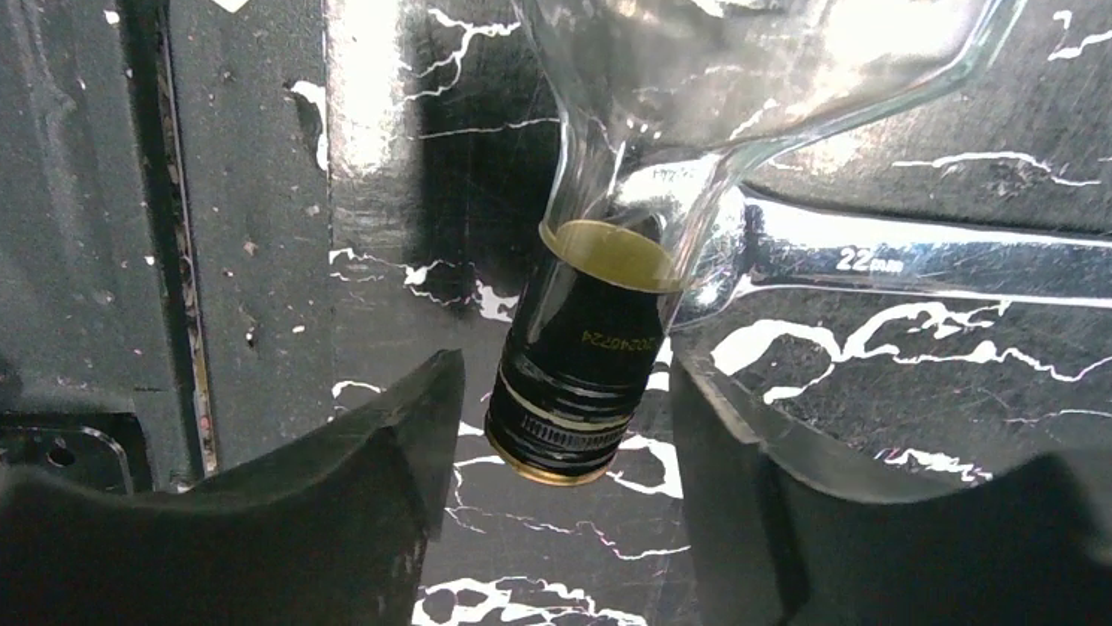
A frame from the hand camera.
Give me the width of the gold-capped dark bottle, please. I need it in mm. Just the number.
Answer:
27
